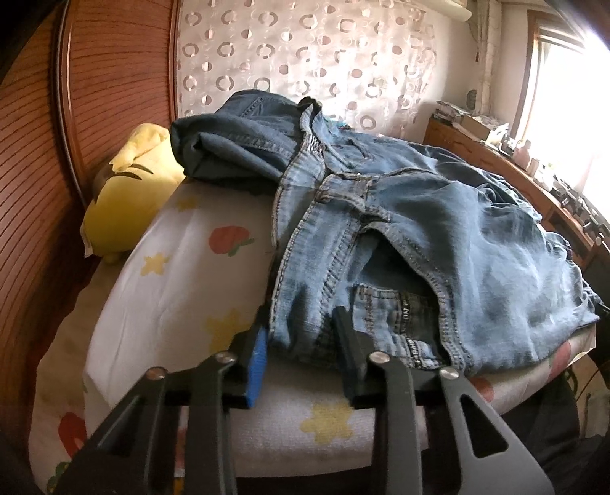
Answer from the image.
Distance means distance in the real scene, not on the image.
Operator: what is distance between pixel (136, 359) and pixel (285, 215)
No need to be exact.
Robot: 13 cm
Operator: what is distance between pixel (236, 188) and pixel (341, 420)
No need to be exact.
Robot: 22 cm
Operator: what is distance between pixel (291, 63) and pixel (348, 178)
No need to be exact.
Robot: 192 cm
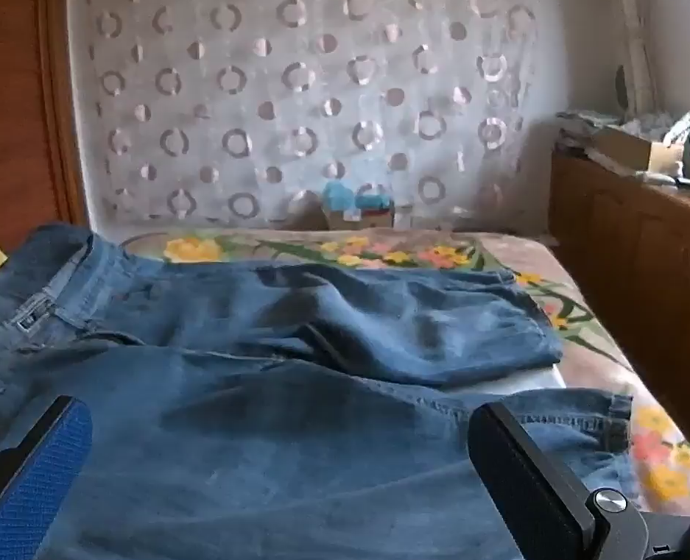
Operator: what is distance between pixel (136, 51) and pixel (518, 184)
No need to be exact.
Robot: 202 cm
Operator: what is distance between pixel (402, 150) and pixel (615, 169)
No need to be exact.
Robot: 102 cm
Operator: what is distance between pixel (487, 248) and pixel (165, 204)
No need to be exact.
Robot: 162 cm
